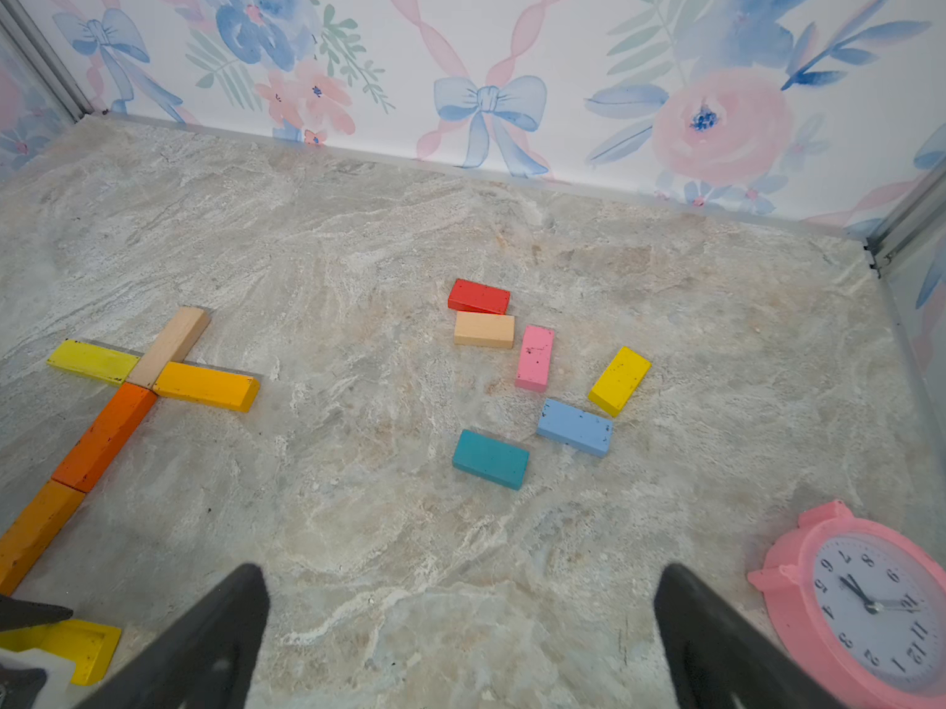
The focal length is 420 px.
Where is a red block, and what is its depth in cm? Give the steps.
Position in the image: (473, 297)
Opposite edges: (451, 292), (507, 306)
Apparent size = √((507 − 451)² + (306 − 292)²) = 58 px
True size ≈ 6.1 cm
Distance = focal length × true size ÷ apparent size = 420 × 6.1 ÷ 58 = 44.2 cm
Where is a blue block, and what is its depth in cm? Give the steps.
Position in the image: (485, 456)
Opposite edges: (456, 447), (525, 471)
Apparent size = √((525 − 456)² + (471 − 447)²) = 73 px
True size ≈ 6.0 cm
Distance = focal length × true size ÷ apparent size = 420 × 6.0 ÷ 73 = 34.5 cm
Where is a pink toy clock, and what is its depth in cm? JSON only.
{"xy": [872, 616], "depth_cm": 28.0}
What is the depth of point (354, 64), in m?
0.531
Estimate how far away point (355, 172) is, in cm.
57.0
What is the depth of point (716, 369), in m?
0.408
